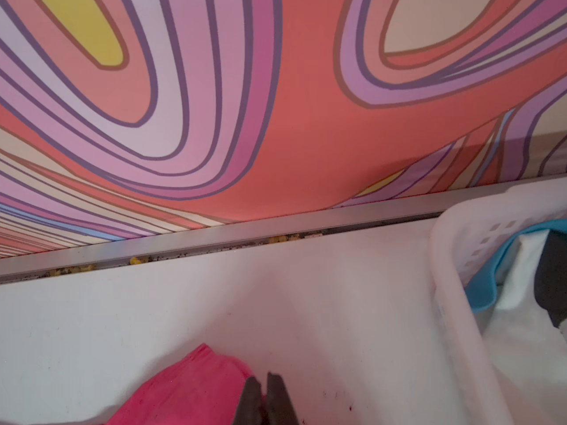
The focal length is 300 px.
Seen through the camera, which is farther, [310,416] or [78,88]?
[310,416]

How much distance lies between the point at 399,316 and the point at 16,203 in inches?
14.36

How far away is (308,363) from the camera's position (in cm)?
25.4

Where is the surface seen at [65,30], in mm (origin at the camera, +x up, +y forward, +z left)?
(93, 156, 119)

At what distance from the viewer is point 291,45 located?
7.23 inches

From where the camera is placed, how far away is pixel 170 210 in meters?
0.302

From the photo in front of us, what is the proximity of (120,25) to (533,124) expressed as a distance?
0.325m

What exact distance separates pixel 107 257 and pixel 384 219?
307 millimetres

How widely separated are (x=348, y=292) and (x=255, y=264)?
0.093 meters

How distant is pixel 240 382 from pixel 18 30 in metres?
0.247

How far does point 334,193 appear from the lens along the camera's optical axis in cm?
31.8

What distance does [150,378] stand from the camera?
0.246 meters

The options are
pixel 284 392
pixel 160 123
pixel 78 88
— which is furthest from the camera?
pixel 160 123

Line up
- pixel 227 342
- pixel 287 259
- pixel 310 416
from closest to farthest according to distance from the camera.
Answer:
1. pixel 310 416
2. pixel 227 342
3. pixel 287 259

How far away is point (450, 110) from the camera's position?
24.6cm

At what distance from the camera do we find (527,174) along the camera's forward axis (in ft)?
1.126

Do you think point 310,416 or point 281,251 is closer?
point 310,416

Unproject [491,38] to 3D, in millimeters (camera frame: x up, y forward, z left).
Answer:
(102, 200, -129)

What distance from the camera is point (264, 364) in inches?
10.03

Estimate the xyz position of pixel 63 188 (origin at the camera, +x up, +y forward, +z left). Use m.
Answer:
(0.020, 0.253, 0.199)

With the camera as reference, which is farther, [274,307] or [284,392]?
[274,307]

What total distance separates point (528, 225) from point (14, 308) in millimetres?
454

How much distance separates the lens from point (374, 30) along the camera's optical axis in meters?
0.185
